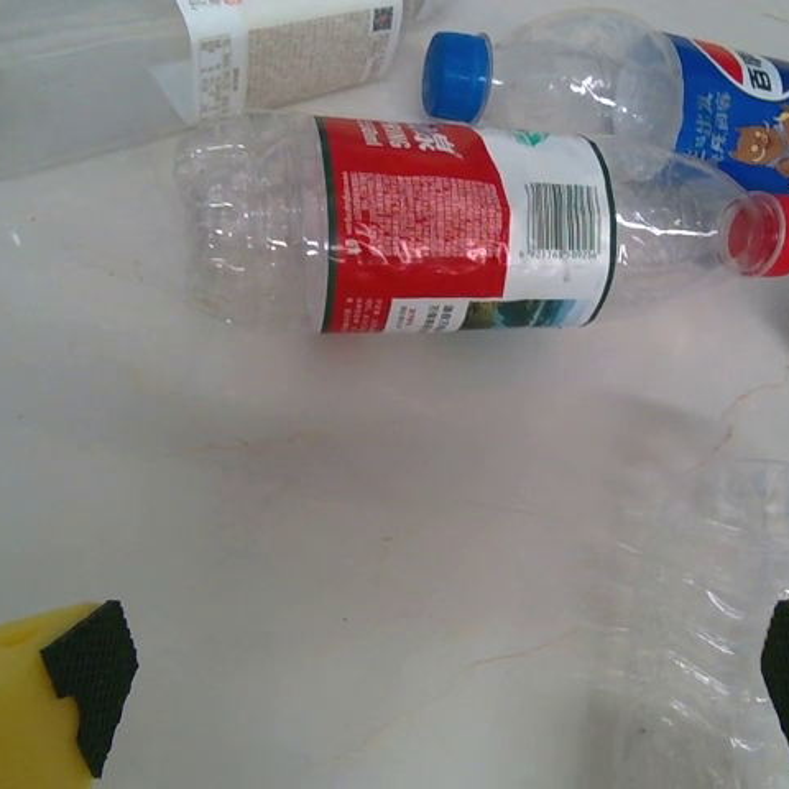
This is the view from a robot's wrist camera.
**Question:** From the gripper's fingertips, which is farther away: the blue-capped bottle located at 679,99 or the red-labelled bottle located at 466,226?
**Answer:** the blue-capped bottle

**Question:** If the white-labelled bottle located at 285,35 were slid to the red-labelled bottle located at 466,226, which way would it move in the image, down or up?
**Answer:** down

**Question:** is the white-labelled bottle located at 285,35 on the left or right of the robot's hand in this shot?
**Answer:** left

